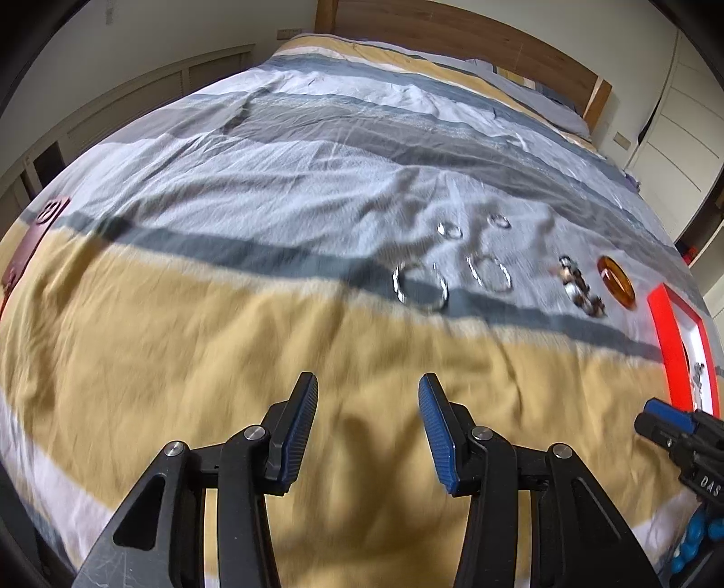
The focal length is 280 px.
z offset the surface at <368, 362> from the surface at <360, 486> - 3.8 cm
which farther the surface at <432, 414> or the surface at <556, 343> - the surface at <556, 343>
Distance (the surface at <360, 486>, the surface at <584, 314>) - 23.6 cm
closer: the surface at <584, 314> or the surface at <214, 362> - the surface at <214, 362>
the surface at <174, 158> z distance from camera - 22.9 cm
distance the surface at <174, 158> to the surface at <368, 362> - 31.0 cm
